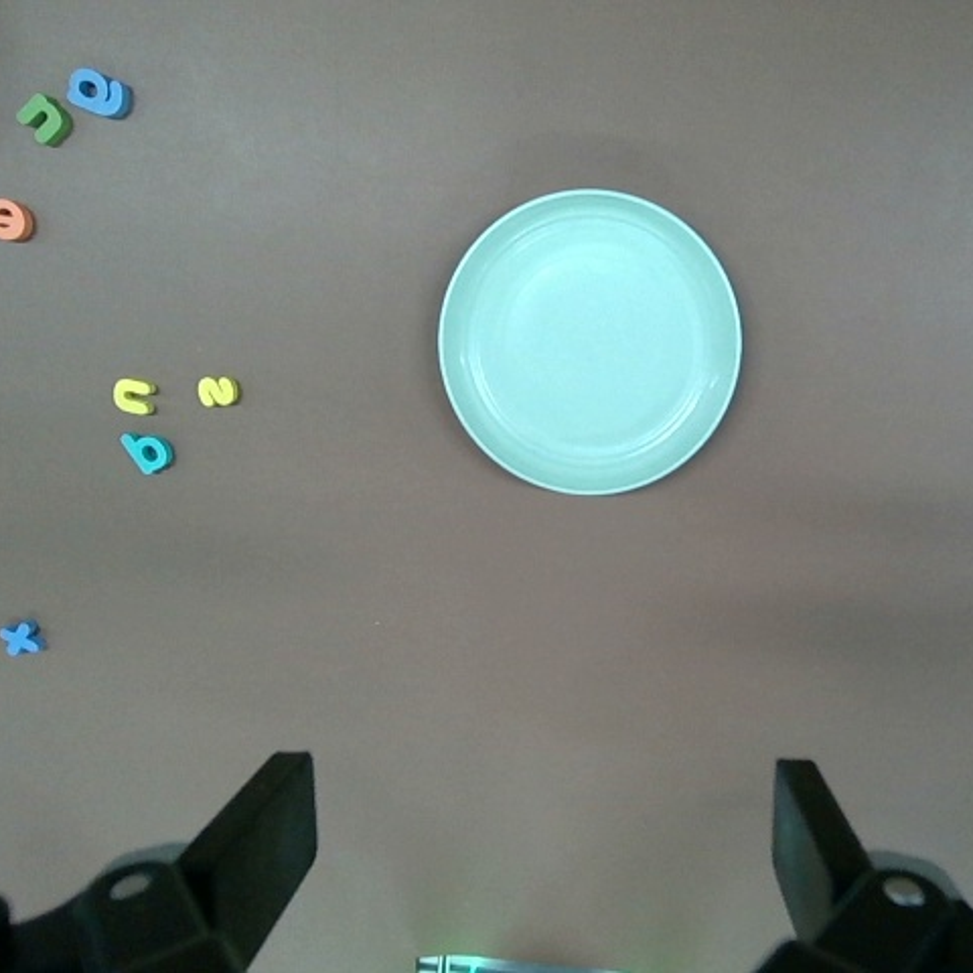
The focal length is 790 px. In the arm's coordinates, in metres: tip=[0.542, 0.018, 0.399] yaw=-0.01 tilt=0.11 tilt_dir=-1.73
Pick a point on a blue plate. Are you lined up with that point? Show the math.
Blue plate: pixel (590, 325)
Where the gripper would land: (590, 450)
Error right in the picture ≈ 0.001 m
Error up in the picture ≈ 0.086 m
Picture right, in the arm's axes = (cos(yaw), sin(yaw)) = (cos(-0.01), sin(-0.01)) = (1.000, -0.010)
Picture up, in the arm's axes = (-sin(yaw), cos(yaw)) = (0.010, 1.000)
Move = error right * picture right + error up * picture up = 0.001 * (1.000, -0.010) + 0.086 * (0.010, 1.000) = (0.002, 0.086) m
New position = tip + move = (0.542, 0.018) + (0.002, 0.086) = (0.544, 0.104) m
Length of the move = sqrt(0.002^2 + 0.086^2) = 0.086 m
Lined up (within 0.02 m)? 0.086 >= 0.02, so no
